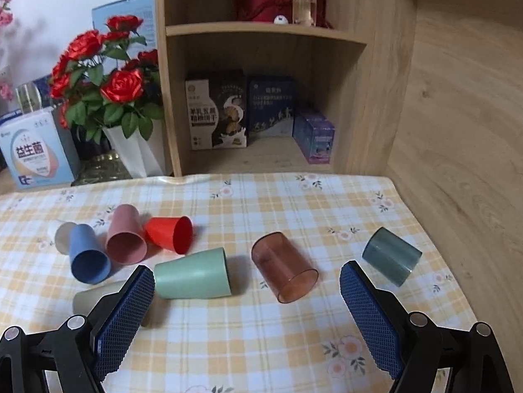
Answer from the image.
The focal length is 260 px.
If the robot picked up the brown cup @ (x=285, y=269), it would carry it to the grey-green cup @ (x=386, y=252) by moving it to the right in the frame.
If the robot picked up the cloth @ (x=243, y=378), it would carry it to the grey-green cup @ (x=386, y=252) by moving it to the right in the frame.
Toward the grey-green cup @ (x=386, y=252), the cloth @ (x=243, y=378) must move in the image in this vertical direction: up.
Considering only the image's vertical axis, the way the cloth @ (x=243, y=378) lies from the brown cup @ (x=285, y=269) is down.
